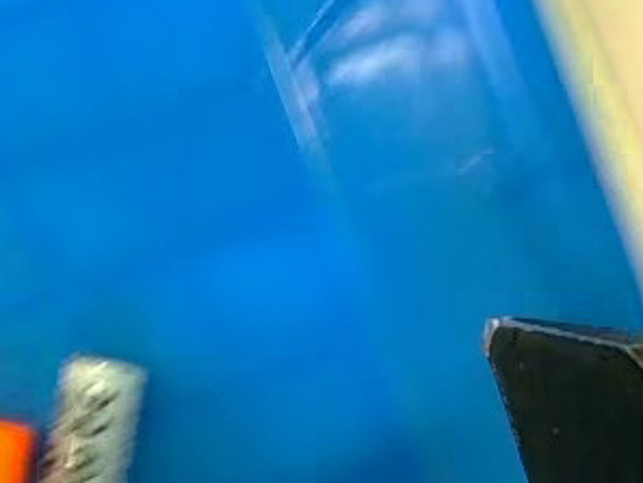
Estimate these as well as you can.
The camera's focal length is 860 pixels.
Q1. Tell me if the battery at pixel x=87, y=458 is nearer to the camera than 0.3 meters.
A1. yes

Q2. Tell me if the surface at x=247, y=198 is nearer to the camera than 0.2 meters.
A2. yes

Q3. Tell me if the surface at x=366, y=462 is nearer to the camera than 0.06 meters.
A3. no

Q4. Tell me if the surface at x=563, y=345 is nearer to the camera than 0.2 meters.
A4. yes

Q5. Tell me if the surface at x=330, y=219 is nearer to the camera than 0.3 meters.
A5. yes

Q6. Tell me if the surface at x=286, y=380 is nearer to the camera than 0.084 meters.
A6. no

